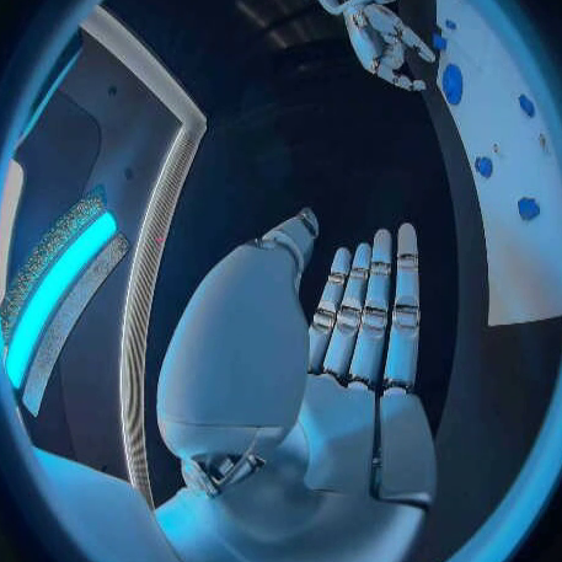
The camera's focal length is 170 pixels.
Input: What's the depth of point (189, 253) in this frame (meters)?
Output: About 1.114 m.
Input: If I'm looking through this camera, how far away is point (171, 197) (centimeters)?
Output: About 135.2 cm.
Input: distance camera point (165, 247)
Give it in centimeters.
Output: About 131.3 cm.
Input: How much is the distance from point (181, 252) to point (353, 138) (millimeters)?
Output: About 1325 mm.
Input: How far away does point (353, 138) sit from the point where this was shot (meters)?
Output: About 0.707 m.
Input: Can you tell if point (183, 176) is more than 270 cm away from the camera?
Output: Nope.
